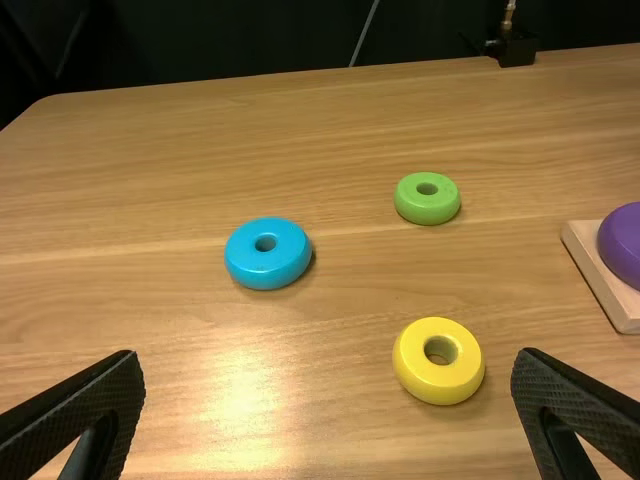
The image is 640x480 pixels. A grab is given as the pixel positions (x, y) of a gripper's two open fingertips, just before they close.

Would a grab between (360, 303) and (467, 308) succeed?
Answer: No

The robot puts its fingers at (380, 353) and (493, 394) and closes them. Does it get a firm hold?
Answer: Yes

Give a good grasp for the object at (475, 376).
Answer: [[376, 348], [500, 390]]

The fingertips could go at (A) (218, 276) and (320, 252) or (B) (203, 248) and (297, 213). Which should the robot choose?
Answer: A

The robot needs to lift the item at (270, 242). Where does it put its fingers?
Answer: [[213, 272], [323, 246]]

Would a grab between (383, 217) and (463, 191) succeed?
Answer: Yes

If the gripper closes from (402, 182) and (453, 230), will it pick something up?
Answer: Yes

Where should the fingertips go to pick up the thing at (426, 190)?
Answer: [[380, 199], [472, 209]]

